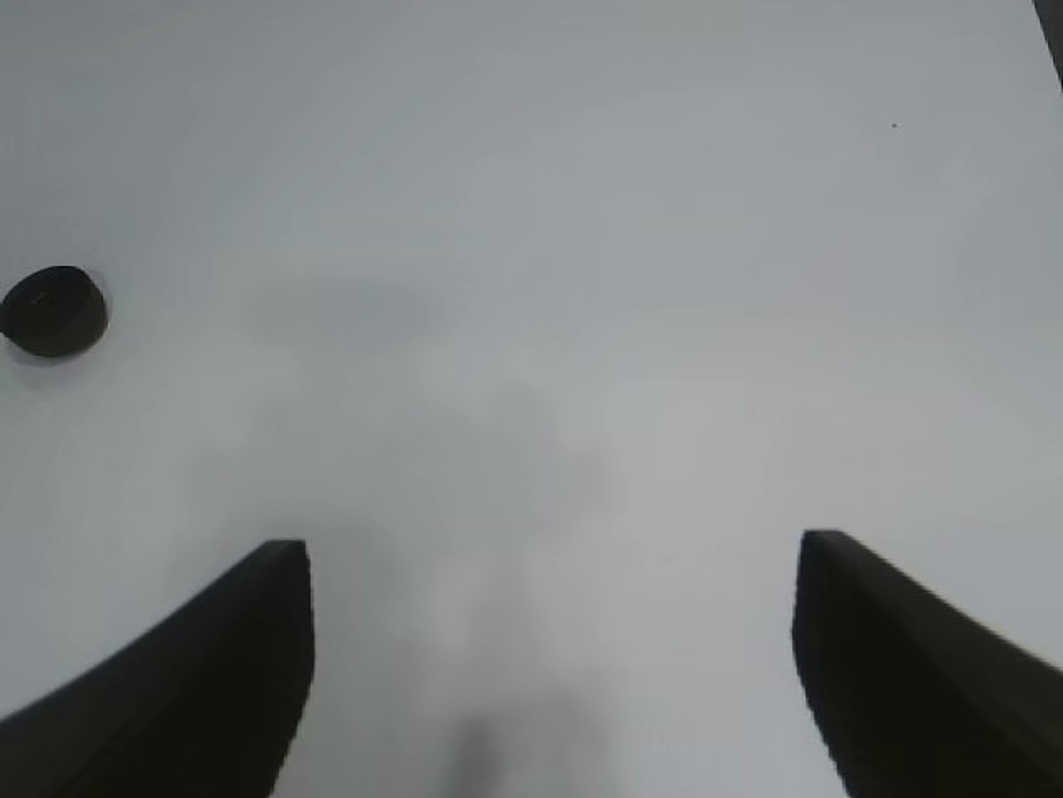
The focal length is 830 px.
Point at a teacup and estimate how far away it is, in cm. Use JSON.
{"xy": [53, 311], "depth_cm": 39.0}
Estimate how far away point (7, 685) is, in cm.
33.2
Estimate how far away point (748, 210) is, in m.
0.446
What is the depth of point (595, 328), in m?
0.410
